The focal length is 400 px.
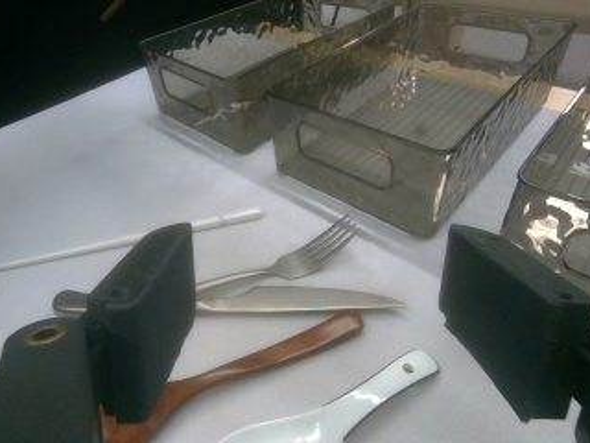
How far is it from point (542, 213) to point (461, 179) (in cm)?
7.4

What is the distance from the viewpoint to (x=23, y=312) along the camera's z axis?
267 millimetres

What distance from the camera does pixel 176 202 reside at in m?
0.342

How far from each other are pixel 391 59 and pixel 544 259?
11.42 inches

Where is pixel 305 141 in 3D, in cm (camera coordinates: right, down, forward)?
(0.8, -6.6, 33.2)

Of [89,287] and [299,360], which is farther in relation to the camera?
[89,287]

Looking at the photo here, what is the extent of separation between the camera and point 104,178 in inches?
14.80

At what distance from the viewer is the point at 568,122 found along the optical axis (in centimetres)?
29.3

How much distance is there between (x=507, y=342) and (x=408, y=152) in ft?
0.612

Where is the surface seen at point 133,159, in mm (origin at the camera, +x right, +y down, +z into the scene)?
(-162, -62, 395)

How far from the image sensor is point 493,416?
0.665 feet

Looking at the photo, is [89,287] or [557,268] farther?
[89,287]

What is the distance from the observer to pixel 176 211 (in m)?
0.334

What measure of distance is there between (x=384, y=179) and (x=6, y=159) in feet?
1.267

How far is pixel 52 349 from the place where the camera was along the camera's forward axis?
5.9 cm

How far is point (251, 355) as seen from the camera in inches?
8.83

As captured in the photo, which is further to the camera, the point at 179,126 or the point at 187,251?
the point at 179,126

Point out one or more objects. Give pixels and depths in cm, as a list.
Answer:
- knife (297, 298): 25.7 cm
